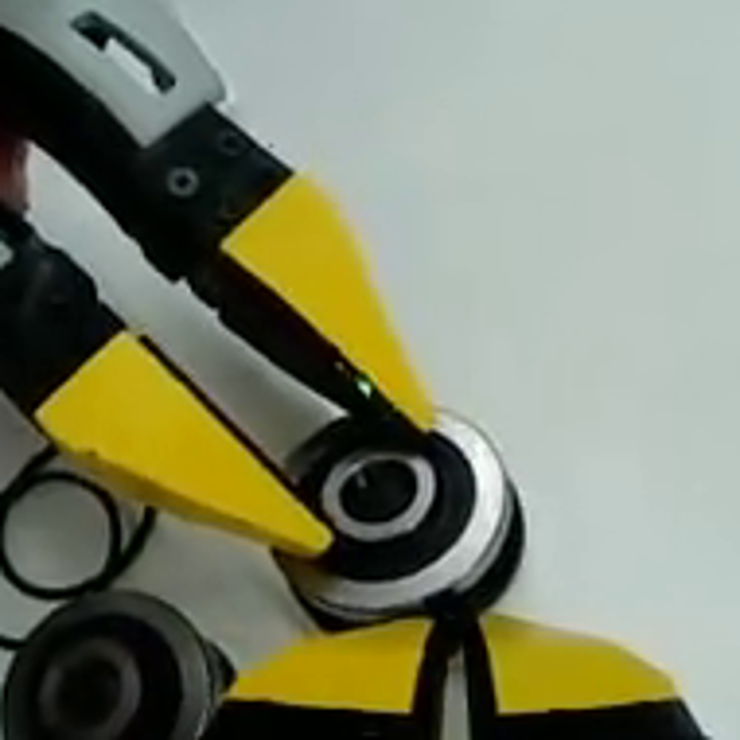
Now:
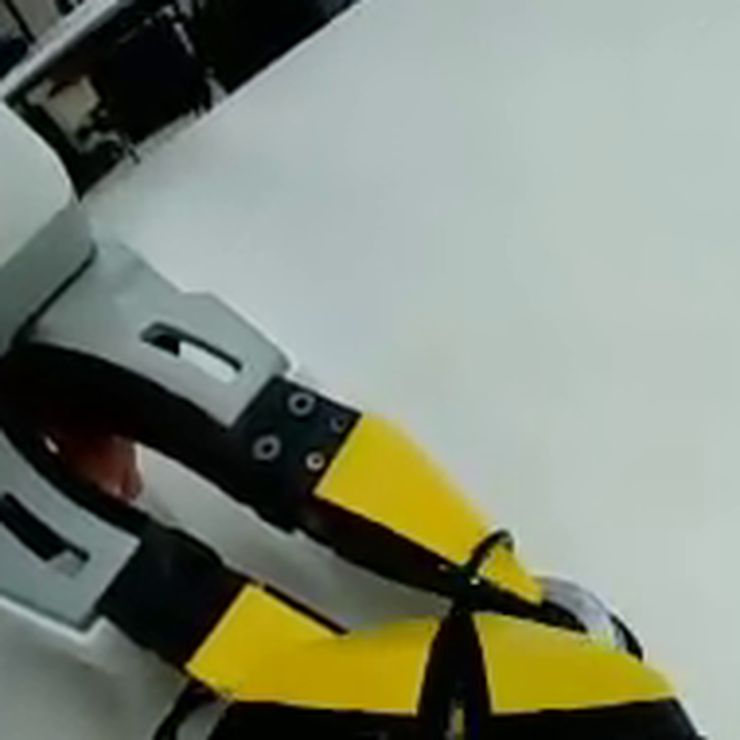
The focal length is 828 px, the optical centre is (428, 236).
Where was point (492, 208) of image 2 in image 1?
[458, 50]
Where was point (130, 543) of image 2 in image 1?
[2, 254]
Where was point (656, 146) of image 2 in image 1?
[639, 33]
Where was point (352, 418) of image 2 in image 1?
[282, 174]
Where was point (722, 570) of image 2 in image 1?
[622, 452]
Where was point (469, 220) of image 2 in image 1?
[431, 55]
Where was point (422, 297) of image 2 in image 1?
[366, 117]
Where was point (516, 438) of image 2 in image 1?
[433, 270]
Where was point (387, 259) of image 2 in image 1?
[338, 73]
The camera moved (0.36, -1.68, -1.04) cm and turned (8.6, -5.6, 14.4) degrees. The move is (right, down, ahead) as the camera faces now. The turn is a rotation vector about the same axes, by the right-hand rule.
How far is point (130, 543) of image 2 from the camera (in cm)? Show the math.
Match in image 1: (2, 254)
Lens distortion: too large to triangulate
Estimated depth ≈ 14.0 cm
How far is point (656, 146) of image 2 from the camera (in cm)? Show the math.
Match in image 1: (639, 33)
Lens distortion: too large to triangulate
Estimated depth ≈ 28.8 cm
